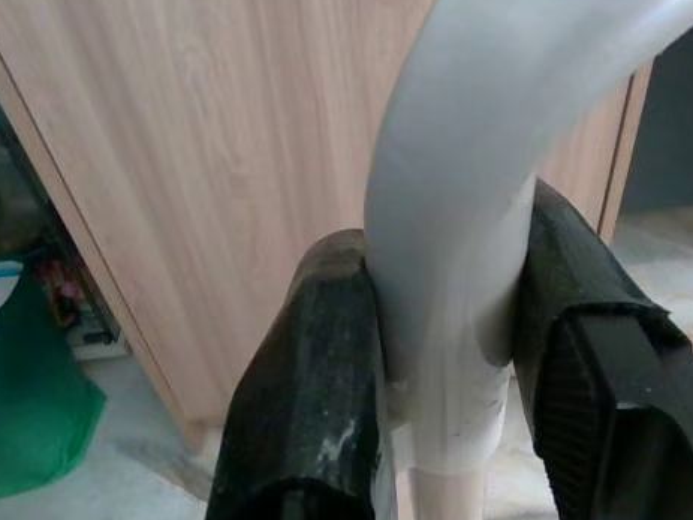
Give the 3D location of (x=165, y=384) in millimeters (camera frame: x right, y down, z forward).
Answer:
(-229, 157, 790)

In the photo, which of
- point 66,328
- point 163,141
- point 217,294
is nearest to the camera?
point 163,141

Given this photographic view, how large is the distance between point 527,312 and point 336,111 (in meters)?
0.49

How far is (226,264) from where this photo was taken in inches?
26.14

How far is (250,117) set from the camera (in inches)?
21.33

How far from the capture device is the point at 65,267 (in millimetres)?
952

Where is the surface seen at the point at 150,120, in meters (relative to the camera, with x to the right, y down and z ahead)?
(-0.172, -0.123, 0.538)

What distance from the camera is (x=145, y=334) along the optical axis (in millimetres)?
731

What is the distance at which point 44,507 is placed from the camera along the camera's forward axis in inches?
34.39

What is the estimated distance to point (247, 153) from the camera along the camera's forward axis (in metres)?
0.57

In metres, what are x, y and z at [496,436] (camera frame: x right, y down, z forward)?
(0.027, 0.031, 0.107)

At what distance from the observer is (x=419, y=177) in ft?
0.20

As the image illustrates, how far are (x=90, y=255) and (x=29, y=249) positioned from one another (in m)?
0.34

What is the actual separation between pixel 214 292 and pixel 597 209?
0.43 metres

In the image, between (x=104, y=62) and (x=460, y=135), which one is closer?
(x=460, y=135)

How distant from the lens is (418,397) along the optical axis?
0.286 feet

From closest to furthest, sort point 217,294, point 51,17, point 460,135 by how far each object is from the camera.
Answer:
point 460,135, point 51,17, point 217,294

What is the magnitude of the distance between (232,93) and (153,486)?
60.4cm

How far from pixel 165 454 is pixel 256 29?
2.161 feet

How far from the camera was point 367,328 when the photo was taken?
2.60 inches

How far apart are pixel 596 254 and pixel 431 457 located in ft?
0.16

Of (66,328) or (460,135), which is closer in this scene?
(460,135)

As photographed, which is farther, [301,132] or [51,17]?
[301,132]
